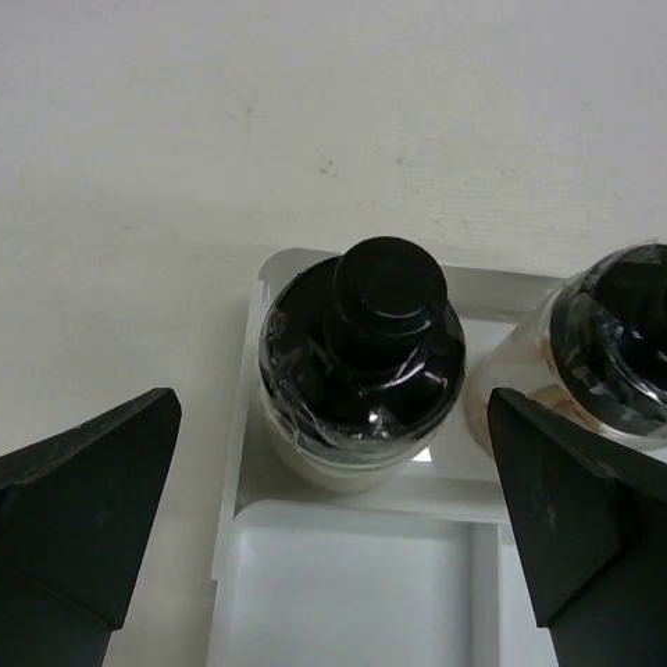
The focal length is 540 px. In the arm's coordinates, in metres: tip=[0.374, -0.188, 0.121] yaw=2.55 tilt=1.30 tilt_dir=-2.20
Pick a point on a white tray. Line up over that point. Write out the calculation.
White tray: pixel (393, 575)
Spot straight below the gripper: (330, 401)
Error right in the picture ≈ 0.037 m
Error up in the picture ≈ -0.044 m
Picture right, in the arm's axes = (cos(yaw), sin(yaw)) = (cos(2.55), sin(2.55)) = (-0.830, 0.558)
Picture up, in the arm's axes = (-sin(yaw), cos(yaw)) = (-0.558, -0.830)
Move = error right × picture right + error up × picture up = 0.037 × (-0.830, 0.558) + (-0.044) × (-0.558, -0.830) = (-0.006, 0.057) m
Goal = tip + move = (0.374, -0.188) + (-0.006, 0.057) = (0.368, -0.131) m
Distance to move = √((-0.006)² + 0.057²) = 0.057 m
Lined up before the move (within 0.02 m)? 0.057 ≥ 0.02, so no
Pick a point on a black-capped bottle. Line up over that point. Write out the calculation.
Black-capped bottle: pixel (363, 348)
Spot straight below the gripper: (330, 401)
Error right in the picture ≈ 0.004 m
Error up in the picture ≈ 0.004 m
Picture right, in the arm's axes = (cos(yaw), sin(yaw)) = (cos(2.55), sin(2.55)) = (-0.830, 0.558)
Picture up, in the arm's axes = (-sin(yaw), cos(yaw)) = (-0.558, -0.830)
Move = error right × picture right + error up × picture up = 0.004 × (-0.830, 0.558) + 0.004 × (-0.558, -0.830) = (-0.006, -0.001) m
Goal = tip + move = (0.374, -0.188) + (-0.006, -0.001) = (0.368, -0.189) m
Distance to move = √((-0.006)² + (-0.001)²) = 0.006 m
Lined up before the move (within 0.02 m)? 0.006 < 0.02, so yes
